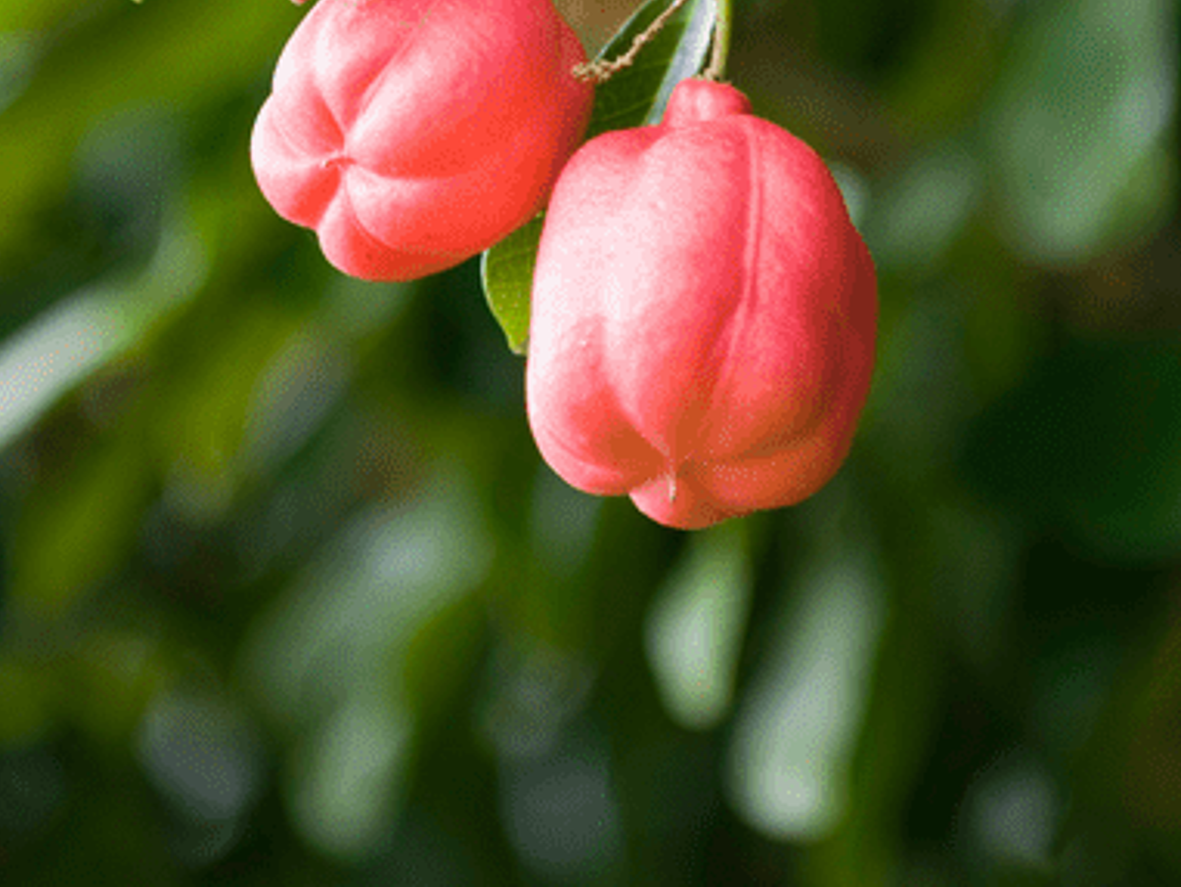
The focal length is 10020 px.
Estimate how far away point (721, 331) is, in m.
1.851
